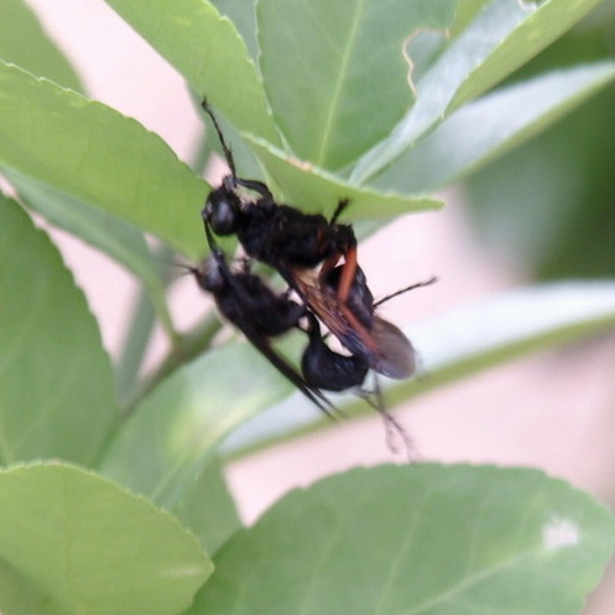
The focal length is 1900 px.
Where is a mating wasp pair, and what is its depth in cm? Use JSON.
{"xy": [304, 276], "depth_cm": 16.1}
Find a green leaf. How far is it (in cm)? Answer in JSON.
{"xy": [490, 341], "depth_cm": 18.5}
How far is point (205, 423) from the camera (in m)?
0.151
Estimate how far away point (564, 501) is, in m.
0.141
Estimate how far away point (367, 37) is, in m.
0.145
